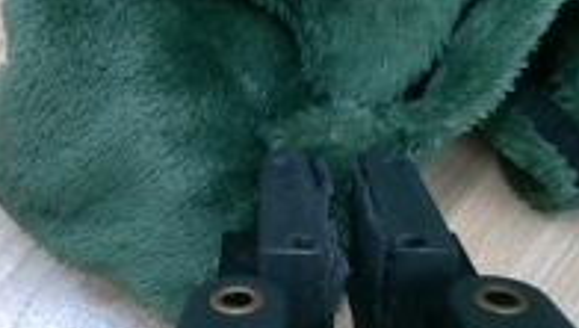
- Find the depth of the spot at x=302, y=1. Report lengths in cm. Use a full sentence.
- From the lens, the spot at x=302, y=1 is about 12.0 cm away.
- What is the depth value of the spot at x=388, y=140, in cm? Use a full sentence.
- The spot at x=388, y=140 is at a depth of 11.0 cm.
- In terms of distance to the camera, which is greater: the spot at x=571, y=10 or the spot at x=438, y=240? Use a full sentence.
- Out of the spot at x=571, y=10 and the spot at x=438, y=240, the one further from the camera is the spot at x=571, y=10.
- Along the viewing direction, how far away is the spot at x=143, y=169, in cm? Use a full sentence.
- In this image, the depth of the spot at x=143, y=169 is roughly 11.4 cm.
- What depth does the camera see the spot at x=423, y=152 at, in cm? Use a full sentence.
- The camera depth at the spot at x=423, y=152 is 11.5 cm.
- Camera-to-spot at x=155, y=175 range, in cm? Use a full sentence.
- In this image, the depth of the spot at x=155, y=175 is roughly 11.5 cm.
